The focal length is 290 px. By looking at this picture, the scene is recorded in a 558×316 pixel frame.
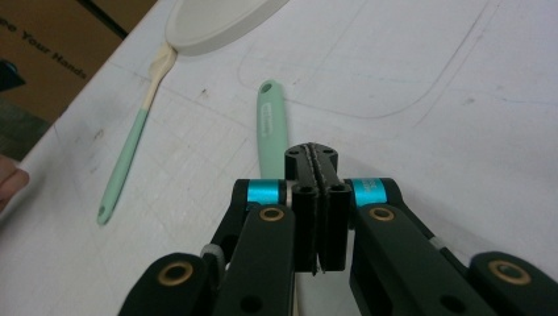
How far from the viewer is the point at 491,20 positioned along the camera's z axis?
12.3 centimetres

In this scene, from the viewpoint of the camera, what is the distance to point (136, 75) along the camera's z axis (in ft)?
1.092

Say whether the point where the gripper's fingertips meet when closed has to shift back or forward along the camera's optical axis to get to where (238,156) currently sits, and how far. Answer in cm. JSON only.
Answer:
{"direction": "forward", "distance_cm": 5.5}

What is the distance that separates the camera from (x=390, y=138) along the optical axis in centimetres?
12.1

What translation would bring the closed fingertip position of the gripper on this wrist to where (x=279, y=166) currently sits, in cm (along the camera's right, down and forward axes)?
(-0.9, -0.2, 2.0)

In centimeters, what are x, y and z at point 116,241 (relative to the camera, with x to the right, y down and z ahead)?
(-10.9, 5.7, 19.0)

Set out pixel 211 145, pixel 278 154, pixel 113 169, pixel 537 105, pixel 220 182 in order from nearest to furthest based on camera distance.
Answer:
pixel 537 105, pixel 278 154, pixel 220 182, pixel 211 145, pixel 113 169

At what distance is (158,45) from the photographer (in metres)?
0.347

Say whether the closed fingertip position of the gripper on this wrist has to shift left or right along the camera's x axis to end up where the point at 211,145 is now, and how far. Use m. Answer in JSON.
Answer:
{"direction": "left", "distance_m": 0.053}

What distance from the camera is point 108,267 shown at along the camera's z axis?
0.181 meters

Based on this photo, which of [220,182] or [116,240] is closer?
[220,182]

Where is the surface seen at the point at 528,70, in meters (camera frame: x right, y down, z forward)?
(0.092, -0.032, 0.105)

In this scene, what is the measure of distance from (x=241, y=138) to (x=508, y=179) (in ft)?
0.421

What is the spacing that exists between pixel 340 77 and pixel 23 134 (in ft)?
9.563

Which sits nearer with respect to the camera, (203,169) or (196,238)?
(196,238)

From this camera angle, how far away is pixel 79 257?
0.205 metres

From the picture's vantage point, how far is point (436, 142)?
0.110m

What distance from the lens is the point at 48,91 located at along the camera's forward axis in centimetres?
152.7

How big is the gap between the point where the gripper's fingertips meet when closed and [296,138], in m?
0.041

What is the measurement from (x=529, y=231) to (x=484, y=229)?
11 mm

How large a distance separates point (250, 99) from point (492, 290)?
0.162 metres

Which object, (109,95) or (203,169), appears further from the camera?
(109,95)

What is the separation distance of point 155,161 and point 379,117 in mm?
163

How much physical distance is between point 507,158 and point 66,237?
0.291m

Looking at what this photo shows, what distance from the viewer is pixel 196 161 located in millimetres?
187

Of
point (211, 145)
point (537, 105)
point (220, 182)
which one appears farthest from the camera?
point (211, 145)

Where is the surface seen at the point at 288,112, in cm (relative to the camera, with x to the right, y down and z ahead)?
(0.5, -2.5, 16.3)
